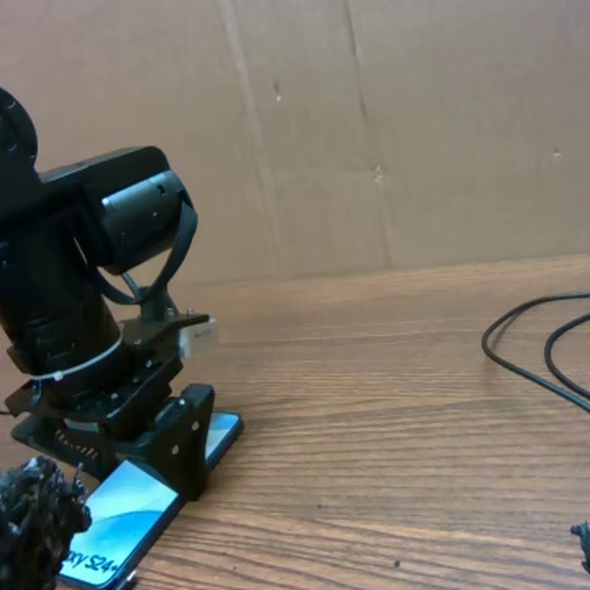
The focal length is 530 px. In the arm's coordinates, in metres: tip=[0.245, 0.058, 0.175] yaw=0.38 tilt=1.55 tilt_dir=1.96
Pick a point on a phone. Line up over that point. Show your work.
Phone: pixel (133, 505)
Spot straight below the gripper: below the image
Gap right in the image ~ -0.179 m
Gap up in the image ~ 0.190 m
Image right, in the arm's axes = (cos(yaw), sin(yaw)) = (cos(0.38), sin(0.38)) = (0.929, 0.371)
Image up, in the arm's axes = (-sin(yaw), cos(yaw)) = (-0.371, 0.929)
Move = gap right * image right + gap up * image up = -0.179 * (0.929, 0.371) + 0.190 * (-0.371, 0.929) = (-0.237, 0.110) m
Goal = tip + move = (0.245, 0.058) + (-0.237, 0.110) = (0.008, 0.168) m
Distance to move = sqrt((-0.237)**2 + 0.110**2) = 0.261 m
Lined up before the move (within 0.02 m)? 0.261 >= 0.02, so no
